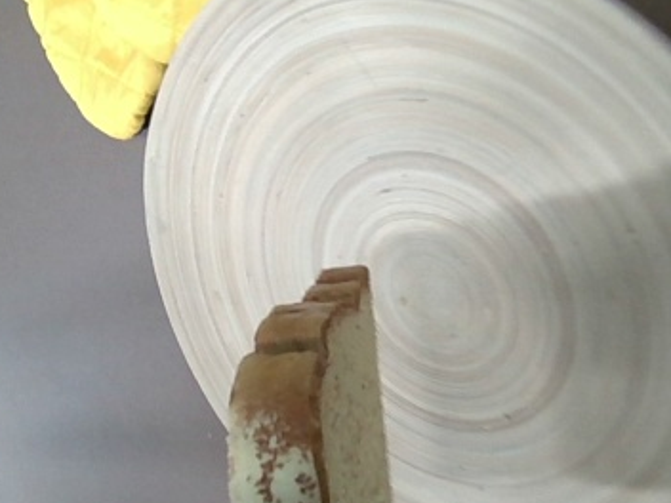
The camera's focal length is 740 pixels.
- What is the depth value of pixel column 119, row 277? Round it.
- Pixel column 119, row 277 sits about 50cm away.
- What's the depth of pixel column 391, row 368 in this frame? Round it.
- Its depth is about 35cm.
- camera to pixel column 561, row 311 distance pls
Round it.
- That's 28cm.
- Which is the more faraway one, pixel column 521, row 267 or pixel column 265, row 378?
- Pixel column 521, row 267 lies farther out.
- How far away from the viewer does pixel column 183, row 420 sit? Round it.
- Looks like 52cm.
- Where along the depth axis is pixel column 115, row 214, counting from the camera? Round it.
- Close to 48cm.
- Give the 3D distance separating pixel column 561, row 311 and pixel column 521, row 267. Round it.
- That's roughly 2cm.
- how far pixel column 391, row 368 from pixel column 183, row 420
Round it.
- They're about 22cm apart.
